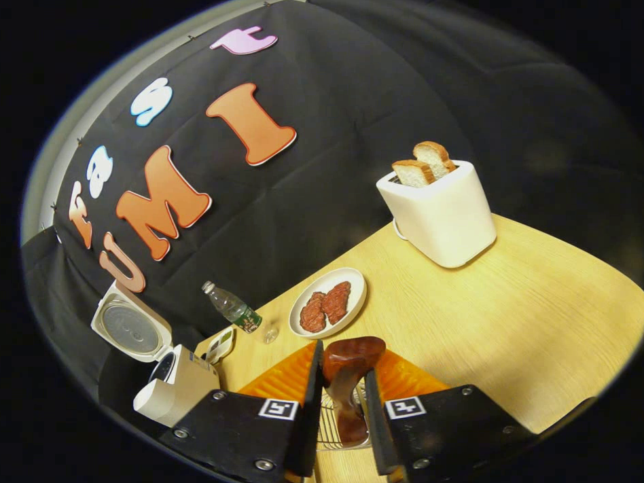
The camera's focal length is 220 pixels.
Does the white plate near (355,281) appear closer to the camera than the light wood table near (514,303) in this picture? No.
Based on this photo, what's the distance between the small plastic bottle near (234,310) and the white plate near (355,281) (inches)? The Euclidean distance from the small plastic bottle near (234,310) to the white plate near (355,281) measures 11.0 inches.
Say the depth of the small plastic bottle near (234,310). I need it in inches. As far as I can tell, the small plastic bottle near (234,310) is 17.3 inches from the camera.
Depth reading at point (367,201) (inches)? The depth at point (367,201) is 24.1 inches.
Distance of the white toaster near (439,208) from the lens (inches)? The image puts the white toaster near (439,208) at a depth of 9.8 inches.
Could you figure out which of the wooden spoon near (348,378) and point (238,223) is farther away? Measured from the camera, the farther of the wooden spoon near (348,378) and point (238,223) is point (238,223).
